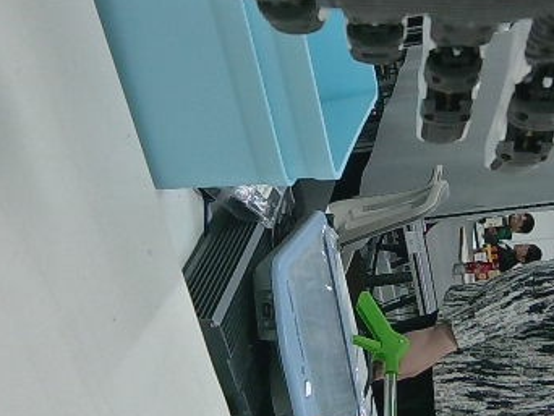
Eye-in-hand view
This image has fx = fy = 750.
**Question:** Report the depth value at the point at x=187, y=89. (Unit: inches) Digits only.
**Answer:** 18.4

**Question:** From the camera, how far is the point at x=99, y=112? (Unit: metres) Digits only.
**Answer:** 0.447

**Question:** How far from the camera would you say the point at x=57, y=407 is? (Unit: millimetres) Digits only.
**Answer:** 381

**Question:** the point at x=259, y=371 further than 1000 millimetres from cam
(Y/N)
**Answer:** N

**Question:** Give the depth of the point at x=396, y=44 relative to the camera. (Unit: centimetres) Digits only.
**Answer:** 17.2

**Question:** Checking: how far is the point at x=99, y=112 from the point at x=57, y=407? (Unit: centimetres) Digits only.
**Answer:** 16.5

